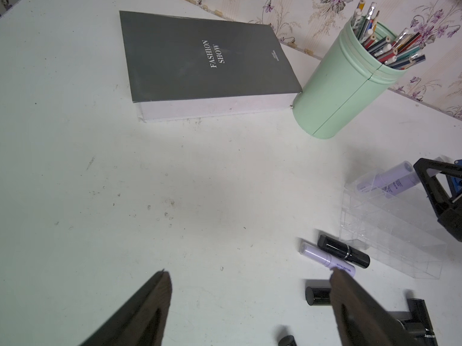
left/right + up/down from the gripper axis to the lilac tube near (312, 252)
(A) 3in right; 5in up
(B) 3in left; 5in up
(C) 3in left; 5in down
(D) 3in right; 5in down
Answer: D
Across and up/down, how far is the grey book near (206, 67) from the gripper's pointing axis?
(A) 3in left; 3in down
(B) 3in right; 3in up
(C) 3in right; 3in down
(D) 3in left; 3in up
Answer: D
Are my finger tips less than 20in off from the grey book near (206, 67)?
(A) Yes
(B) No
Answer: A
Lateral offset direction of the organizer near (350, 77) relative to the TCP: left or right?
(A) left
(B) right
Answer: B
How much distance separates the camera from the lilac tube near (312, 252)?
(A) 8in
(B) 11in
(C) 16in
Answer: B
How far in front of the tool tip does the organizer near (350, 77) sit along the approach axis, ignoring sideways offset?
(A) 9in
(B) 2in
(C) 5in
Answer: A
